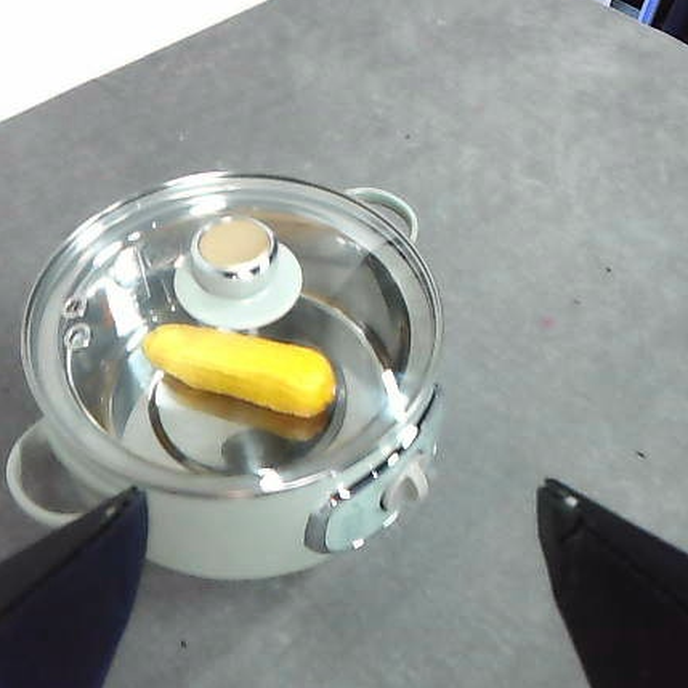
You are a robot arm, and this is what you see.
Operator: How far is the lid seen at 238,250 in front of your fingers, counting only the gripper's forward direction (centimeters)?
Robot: 26cm
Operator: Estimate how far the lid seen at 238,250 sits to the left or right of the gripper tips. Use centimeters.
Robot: 5cm left
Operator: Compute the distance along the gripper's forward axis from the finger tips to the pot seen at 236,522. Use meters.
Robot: 0.21m
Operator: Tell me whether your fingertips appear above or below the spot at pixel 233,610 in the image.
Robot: Above
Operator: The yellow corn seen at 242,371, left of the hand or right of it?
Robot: Left
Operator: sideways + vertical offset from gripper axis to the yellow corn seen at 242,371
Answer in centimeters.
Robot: 6cm left, 10cm down
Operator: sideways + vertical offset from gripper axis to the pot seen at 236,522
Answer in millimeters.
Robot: 55mm left, 140mm down
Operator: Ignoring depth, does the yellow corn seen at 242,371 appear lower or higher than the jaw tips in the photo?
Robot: Higher
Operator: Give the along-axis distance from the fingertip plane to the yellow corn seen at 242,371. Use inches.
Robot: 13in
